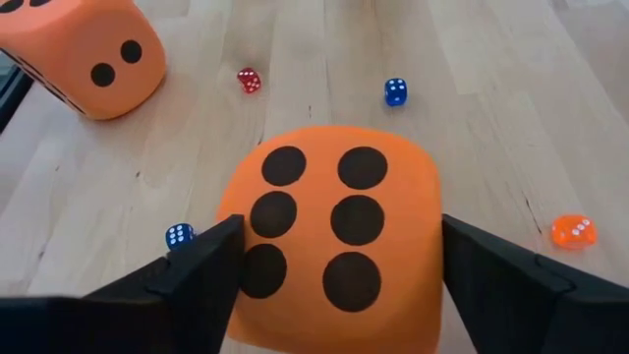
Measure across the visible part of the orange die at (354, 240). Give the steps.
Actual size: about 6.1 cm
Edge pixels: (246, 240), (441, 240)
Apparent size = 441 - 246 = 195 px
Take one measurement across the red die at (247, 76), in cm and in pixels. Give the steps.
Actual size: about 1.9 cm
Edge pixels: (244, 68), (254, 90)
Apparent size = sqrt((254 - 244)^2 + (90 - 68)^2) = 24 px
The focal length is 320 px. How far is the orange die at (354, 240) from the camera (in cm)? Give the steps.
Distance = focal length * actual size / apparent size = 320 * 6.1 / 195 = 10.0 cm
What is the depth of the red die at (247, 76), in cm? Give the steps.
Distance = focal length * actual size / apparent size = 320 * 1.9 / 24 = 25.3 cm
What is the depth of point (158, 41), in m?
0.26
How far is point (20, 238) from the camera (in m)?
0.21
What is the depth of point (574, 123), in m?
0.20
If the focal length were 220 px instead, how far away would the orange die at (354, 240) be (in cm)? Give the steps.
Distance = focal length * actual size / apparent size = 220 * 6.1 / 195 = 6.9 cm
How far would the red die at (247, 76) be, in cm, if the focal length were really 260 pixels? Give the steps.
Distance = focal length * actual size / apparent size = 260 * 1.9 / 24 = 20.6 cm
